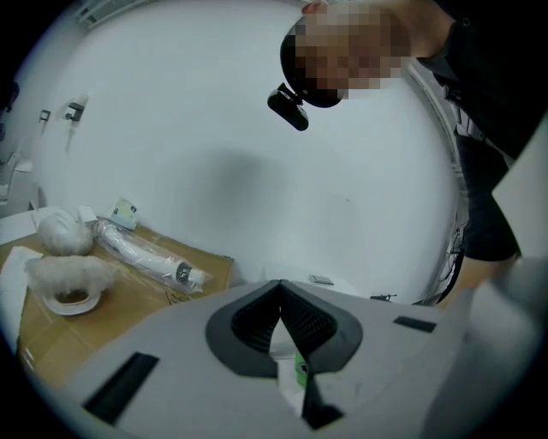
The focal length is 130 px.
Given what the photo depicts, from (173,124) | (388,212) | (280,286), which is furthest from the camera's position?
(388,212)

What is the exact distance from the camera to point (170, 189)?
1.268 ft

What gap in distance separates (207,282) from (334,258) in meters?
0.536

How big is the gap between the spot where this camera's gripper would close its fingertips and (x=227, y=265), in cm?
38.0

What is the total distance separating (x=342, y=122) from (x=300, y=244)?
586mm

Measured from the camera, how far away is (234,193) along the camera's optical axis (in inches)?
17.20

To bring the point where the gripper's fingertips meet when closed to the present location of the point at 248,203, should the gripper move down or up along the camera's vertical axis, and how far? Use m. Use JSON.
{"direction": "up", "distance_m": 0.106}

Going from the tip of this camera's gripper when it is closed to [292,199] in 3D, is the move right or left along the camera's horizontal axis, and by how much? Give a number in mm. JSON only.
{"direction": "right", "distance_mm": 56}

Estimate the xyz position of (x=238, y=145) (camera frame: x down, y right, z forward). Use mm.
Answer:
(-259, -131, 411)

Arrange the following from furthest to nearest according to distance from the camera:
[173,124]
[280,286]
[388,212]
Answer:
[388,212], [173,124], [280,286]

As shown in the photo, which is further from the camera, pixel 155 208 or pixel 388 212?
pixel 388 212

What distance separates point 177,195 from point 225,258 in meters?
0.291

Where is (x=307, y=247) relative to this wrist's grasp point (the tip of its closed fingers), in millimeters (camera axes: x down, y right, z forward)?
(69, 129, 420)

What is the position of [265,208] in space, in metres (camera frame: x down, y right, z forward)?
(-0.036, -0.035, 0.468)

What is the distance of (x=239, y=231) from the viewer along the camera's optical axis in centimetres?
46.2

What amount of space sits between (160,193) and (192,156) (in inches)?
7.13

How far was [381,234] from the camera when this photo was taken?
622mm

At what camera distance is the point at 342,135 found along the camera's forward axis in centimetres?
48.1

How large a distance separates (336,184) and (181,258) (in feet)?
2.003

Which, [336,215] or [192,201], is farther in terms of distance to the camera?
[336,215]

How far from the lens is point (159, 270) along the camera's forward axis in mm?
245

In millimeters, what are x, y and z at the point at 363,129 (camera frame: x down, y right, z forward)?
(-450, 442, 498)

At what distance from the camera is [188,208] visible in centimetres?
41.2

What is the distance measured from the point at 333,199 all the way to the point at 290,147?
0.274 metres

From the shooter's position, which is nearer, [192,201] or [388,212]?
[192,201]

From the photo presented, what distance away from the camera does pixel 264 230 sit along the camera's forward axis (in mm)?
480

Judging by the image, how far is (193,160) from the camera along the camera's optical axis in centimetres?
38.9
